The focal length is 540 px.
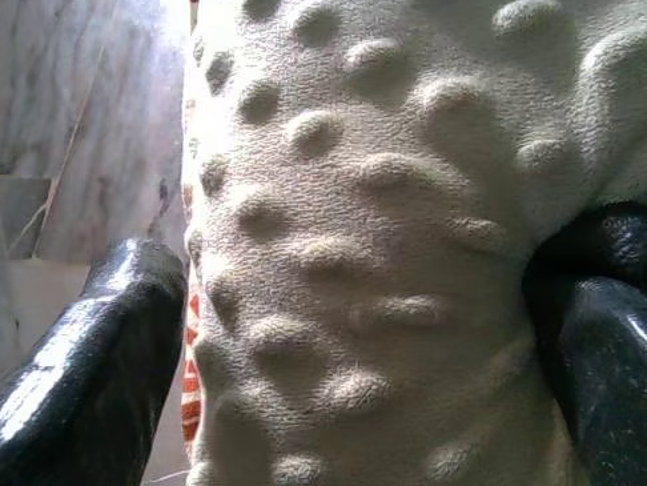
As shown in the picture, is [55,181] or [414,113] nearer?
[414,113]

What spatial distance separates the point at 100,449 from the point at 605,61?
9.3cm

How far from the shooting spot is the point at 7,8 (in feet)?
2.639

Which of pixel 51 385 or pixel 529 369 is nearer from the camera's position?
pixel 51 385

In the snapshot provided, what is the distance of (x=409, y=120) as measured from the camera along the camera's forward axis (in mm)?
90

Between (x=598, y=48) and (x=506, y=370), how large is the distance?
5.5 cm

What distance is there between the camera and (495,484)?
8.9 centimetres

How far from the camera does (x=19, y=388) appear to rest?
0.061m

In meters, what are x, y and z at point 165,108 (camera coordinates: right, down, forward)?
(-0.176, -0.150, 0.614)

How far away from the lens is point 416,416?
0.086 meters

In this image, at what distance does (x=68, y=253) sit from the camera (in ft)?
2.003

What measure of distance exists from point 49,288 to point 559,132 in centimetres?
62.8

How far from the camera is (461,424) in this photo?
87mm

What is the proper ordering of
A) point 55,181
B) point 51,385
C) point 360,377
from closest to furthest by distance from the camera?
point 51,385 < point 360,377 < point 55,181

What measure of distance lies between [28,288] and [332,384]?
63.7cm

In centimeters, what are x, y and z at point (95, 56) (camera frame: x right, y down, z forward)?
(-28.6, -23.4, 68.8)

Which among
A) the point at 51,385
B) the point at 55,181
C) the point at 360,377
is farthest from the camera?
the point at 55,181

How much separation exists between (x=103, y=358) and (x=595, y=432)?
2.60 inches

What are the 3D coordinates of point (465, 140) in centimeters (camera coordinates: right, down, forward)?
(2.3, -1.7, 9.0)

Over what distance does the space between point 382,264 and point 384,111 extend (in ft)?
0.085

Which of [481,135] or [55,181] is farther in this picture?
[55,181]

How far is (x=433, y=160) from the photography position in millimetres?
89

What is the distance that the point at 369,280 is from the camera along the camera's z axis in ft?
0.287
